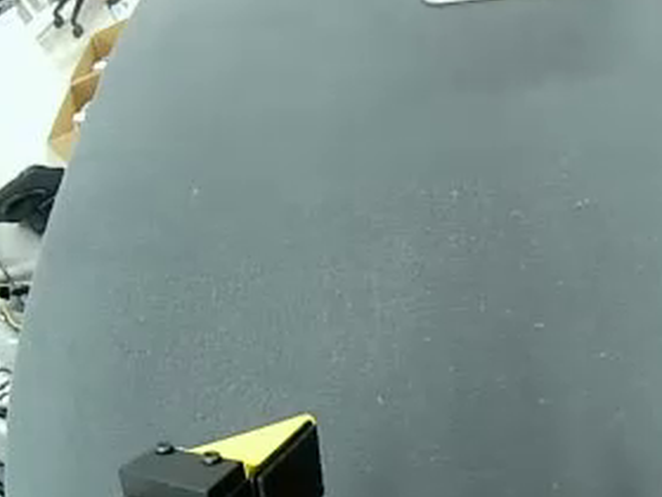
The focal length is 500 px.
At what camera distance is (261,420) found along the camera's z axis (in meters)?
0.232

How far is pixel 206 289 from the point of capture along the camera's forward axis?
0.896 feet

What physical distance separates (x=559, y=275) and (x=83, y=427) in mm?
281

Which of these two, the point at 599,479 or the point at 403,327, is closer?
the point at 599,479

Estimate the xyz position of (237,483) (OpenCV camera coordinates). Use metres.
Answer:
(-0.020, 0.043, 0.086)

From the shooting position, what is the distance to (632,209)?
0.215 m

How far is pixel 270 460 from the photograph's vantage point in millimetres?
100

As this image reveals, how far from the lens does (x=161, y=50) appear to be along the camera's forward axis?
15.86 inches

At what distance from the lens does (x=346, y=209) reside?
26.7 cm

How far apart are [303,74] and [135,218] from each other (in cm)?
14.6

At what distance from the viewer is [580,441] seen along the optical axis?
0.593ft

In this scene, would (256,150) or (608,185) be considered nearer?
(608,185)

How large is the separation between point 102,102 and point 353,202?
27.3 cm

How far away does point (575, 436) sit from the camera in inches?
7.17

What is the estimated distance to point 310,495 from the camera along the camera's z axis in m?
0.116

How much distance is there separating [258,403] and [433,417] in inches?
3.35

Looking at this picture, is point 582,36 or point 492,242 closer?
point 492,242

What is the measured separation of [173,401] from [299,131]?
17.1 centimetres

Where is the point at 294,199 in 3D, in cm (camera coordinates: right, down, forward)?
(-2.1, -2.7, 28.1)

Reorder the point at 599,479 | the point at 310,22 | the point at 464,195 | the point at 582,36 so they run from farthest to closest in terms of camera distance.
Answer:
1. the point at 310,22
2. the point at 582,36
3. the point at 464,195
4. the point at 599,479

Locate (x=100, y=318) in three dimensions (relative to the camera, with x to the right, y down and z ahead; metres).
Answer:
(-0.149, 0.042, 0.291)

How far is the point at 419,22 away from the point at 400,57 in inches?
1.51

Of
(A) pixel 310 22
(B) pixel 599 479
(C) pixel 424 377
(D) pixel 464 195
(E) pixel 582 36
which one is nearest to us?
(B) pixel 599 479
